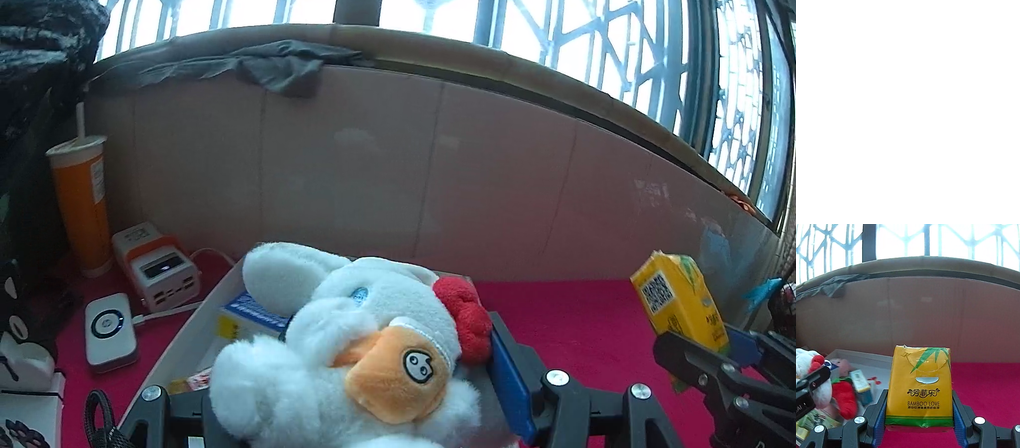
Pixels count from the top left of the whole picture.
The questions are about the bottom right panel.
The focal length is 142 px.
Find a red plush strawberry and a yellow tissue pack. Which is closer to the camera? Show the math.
Red plush strawberry: at (846, 400), depth ~ 21.0 cm
Yellow tissue pack: at (920, 383), depth ~ 10.2 cm
Comparison: 10.2 < 21.0
Answer: yellow tissue pack
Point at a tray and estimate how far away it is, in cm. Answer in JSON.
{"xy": [874, 358], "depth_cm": 39.1}
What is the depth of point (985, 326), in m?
0.367
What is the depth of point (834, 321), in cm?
38.8
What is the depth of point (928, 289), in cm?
33.3
